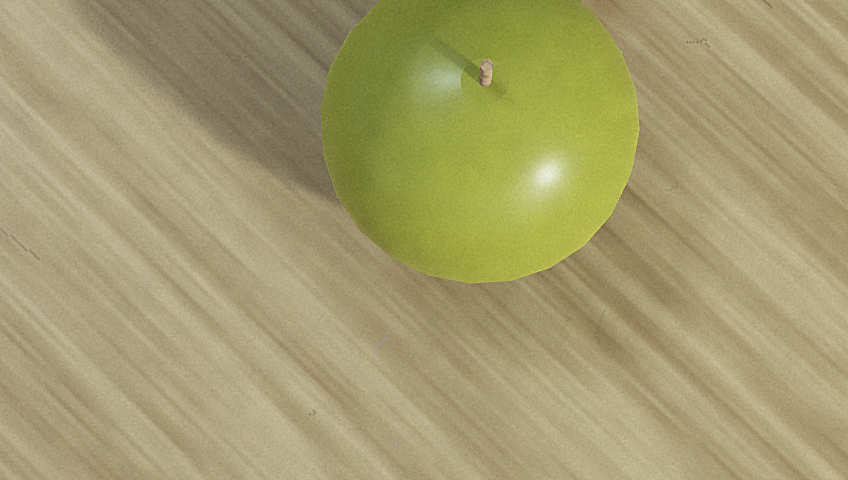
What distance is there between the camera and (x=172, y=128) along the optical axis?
1.738 ft

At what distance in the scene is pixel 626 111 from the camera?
483 mm

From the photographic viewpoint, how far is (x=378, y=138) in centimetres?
47.2

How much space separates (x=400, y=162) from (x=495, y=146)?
0.020 meters

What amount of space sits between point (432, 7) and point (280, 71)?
0.067 m

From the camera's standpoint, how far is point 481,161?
467mm

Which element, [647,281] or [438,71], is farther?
[647,281]

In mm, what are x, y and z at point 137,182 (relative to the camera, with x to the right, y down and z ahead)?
(-65, -13, 527)

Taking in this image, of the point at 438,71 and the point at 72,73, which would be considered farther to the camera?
the point at 72,73

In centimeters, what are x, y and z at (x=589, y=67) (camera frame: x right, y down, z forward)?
(3.4, -3.5, 47.5)

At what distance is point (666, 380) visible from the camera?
0.517m

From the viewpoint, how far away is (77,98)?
1.742 feet

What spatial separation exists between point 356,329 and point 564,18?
0.089 meters

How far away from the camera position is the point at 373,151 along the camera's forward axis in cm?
47.4

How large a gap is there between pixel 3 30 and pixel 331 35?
7.6 centimetres

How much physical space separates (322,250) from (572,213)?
0.071 metres

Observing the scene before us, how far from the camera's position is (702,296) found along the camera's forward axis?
0.522 meters

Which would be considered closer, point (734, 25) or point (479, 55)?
point (479, 55)

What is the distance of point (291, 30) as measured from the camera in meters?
0.536

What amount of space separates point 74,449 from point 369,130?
0.336 feet

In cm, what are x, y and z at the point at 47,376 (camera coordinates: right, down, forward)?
(-8.4, 3.0, 51.6)
